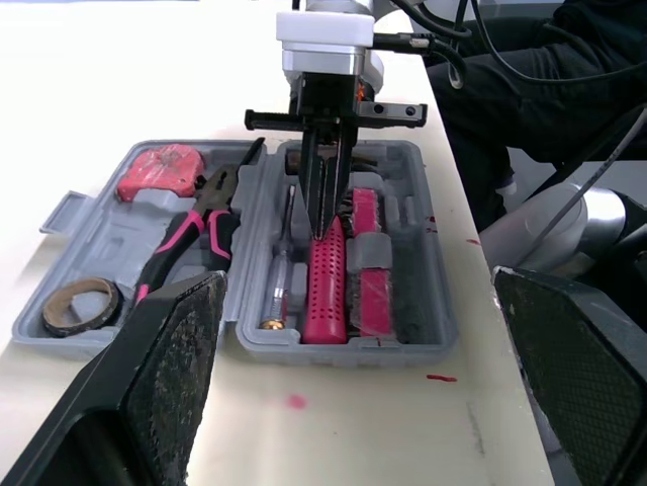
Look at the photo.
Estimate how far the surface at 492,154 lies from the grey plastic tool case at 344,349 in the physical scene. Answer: Straight line: 73.6 centimetres.
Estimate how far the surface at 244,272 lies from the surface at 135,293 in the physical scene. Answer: Straight line: 6.4 centimetres.
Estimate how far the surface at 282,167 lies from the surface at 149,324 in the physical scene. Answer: Straight line: 25.5 centimetres.
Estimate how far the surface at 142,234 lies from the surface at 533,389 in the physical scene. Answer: Straight line: 25.8 centimetres.
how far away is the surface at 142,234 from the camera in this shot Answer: It's about 27.3 centimetres away.
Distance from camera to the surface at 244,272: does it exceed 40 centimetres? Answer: No.
